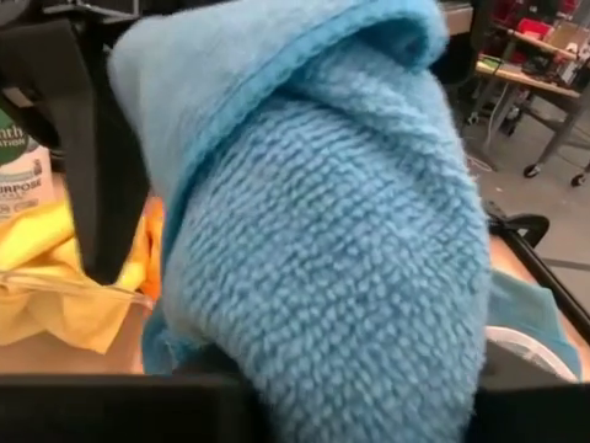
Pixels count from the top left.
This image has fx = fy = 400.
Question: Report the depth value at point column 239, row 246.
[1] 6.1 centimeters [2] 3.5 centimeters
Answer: [1]

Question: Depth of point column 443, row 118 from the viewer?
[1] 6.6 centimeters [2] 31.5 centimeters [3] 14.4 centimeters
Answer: [1]

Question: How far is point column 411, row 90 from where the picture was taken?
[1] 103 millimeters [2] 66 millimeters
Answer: [2]

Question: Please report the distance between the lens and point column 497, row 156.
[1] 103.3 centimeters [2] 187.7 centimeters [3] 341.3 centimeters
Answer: [3]

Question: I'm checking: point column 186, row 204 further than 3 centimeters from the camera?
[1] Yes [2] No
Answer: [1]

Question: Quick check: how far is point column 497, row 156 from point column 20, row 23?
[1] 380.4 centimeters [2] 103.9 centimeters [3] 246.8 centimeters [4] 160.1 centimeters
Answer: [1]

